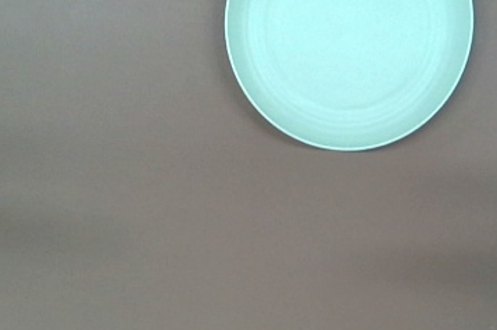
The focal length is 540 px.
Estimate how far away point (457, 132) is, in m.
0.528
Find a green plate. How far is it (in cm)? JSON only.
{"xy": [350, 22], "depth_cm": 50.3}
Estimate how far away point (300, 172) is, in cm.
54.2
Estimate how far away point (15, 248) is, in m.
0.568
